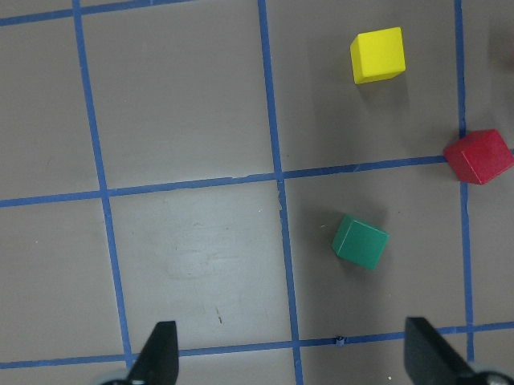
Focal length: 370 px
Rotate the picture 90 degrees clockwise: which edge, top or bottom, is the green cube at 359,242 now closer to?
bottom
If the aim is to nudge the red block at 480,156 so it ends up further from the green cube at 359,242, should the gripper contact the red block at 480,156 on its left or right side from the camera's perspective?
left
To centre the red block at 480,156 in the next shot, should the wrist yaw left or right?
right
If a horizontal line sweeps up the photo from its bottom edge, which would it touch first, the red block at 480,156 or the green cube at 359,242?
the green cube
